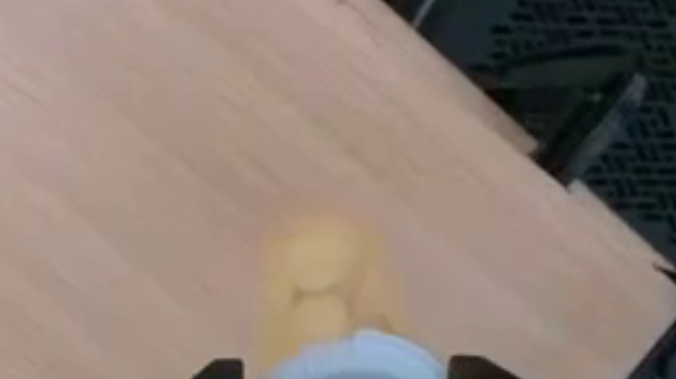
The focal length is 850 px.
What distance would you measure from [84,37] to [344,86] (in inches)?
1.99

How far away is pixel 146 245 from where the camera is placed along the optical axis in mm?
163

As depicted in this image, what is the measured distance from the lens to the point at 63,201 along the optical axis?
159 millimetres

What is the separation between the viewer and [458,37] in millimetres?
622

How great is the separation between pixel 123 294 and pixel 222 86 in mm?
45

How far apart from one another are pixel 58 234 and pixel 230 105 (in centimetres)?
4.2

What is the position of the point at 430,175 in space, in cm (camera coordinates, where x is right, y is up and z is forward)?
(1.8, 0.3, 17.3)

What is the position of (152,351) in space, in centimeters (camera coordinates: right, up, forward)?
(-3.8, -3.3, 16.6)

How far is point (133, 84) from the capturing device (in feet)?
0.521

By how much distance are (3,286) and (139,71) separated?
0.050 m

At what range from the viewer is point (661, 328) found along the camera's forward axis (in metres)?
0.190

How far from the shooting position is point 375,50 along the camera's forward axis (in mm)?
168

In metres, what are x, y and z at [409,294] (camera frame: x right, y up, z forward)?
(0.014, -0.022, 0.176)

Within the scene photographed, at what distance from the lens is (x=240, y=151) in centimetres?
16.5

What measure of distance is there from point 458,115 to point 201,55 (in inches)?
2.08

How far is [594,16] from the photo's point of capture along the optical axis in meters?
0.640

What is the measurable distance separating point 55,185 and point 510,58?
51.5cm

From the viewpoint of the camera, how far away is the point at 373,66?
0.553 ft
